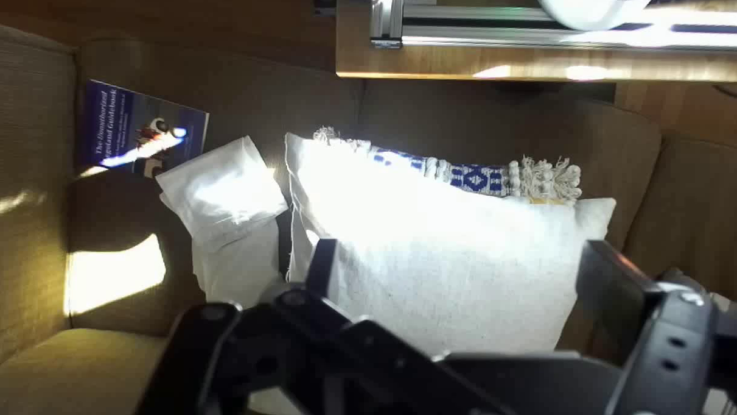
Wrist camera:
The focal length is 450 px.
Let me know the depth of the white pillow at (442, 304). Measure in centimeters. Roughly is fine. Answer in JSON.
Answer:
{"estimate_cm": 56}
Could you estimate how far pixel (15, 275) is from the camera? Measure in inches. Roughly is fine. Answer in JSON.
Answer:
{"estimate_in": 33}
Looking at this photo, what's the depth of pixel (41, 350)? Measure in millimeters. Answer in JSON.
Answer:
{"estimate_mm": 885}
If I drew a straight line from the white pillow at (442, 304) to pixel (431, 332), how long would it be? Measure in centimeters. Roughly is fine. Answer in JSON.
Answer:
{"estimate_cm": 4}
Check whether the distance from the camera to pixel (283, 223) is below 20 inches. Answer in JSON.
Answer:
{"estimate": false}
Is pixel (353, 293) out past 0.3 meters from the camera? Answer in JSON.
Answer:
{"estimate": true}
